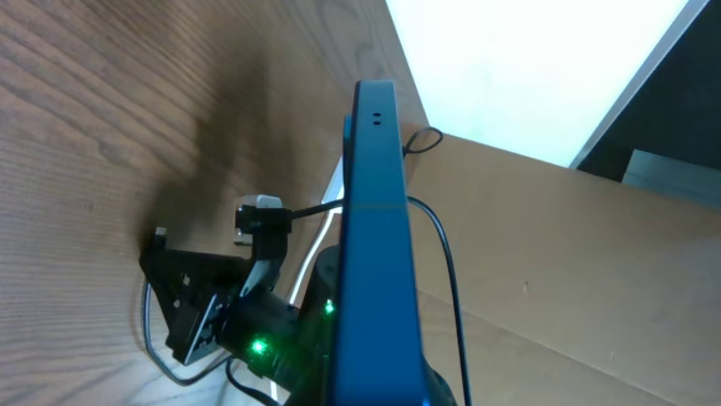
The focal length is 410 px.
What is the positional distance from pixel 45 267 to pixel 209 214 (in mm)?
154

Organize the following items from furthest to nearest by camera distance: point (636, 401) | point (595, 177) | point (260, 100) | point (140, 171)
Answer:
1. point (595, 177)
2. point (636, 401)
3. point (260, 100)
4. point (140, 171)

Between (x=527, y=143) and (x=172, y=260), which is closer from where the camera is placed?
(x=172, y=260)

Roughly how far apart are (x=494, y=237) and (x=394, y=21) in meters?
0.554

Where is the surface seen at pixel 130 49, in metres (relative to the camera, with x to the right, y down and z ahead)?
(-0.159, -0.106, 0.278)

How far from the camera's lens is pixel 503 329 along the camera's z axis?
919 millimetres

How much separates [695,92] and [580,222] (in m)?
0.354

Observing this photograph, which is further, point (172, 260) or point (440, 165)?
point (440, 165)

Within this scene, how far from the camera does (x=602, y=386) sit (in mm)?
834

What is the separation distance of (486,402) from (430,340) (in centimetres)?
17.9

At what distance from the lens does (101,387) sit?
14.27 inches

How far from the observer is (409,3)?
60.3 cm

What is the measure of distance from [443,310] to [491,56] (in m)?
0.583

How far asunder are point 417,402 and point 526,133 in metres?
0.920

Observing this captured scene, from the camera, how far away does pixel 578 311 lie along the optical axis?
34.47 inches

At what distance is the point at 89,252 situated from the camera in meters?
0.304

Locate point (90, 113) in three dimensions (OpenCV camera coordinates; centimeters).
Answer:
(-18.1, -6.0, 27.0)

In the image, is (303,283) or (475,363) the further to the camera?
(475,363)

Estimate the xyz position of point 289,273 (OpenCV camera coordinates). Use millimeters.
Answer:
(-110, 109, 626)

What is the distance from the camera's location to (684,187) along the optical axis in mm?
884

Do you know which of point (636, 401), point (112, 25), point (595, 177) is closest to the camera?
point (112, 25)

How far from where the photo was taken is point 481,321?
93.9cm

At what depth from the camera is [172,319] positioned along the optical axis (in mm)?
318
